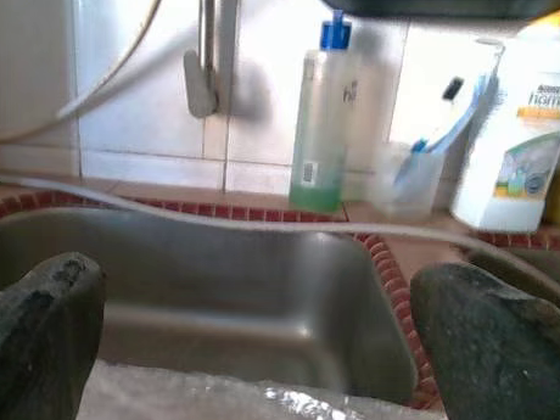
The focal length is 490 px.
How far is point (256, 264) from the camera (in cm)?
56.0
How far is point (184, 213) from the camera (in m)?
0.558
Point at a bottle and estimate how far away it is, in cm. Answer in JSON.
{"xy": [330, 83], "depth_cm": 51.1}
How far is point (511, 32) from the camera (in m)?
0.498
